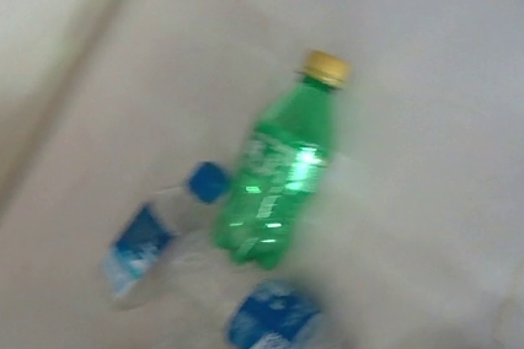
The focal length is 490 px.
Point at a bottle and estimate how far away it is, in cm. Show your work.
Position in the image: (288, 150)
Opposite edges: (235, 261), (332, 56)
Size in pixels = √((332 − 235)² + (261 − 56)²) = 227 px
Actual size ≈ 16.0 cm
Depth = focal length × actual size / size in pixels = 490 × 16.0 / 227 = 34.5 cm
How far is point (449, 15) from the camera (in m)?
0.321
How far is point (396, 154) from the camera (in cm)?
34.6
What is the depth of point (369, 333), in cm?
36.5
